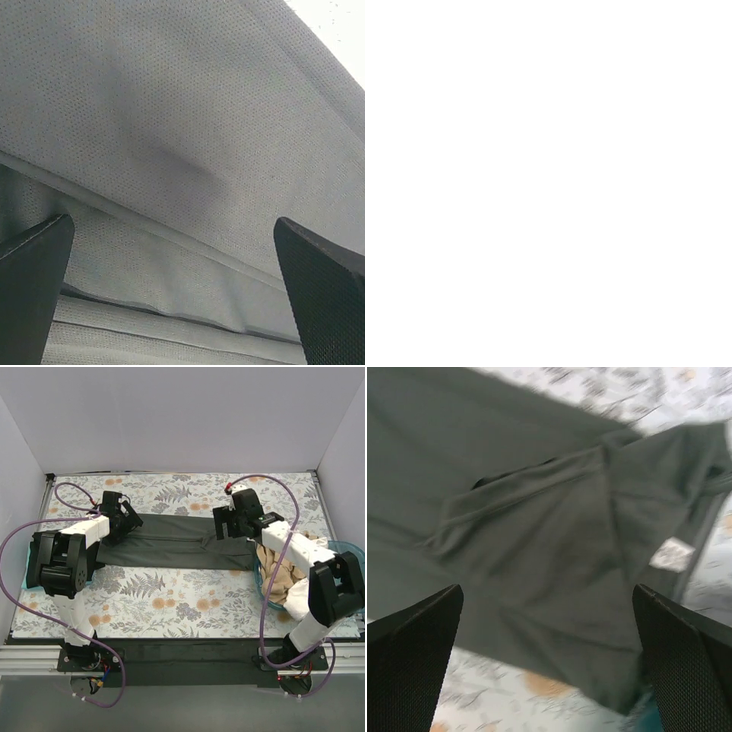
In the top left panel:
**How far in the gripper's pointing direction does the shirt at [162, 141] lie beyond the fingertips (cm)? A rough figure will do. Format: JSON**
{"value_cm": 3}

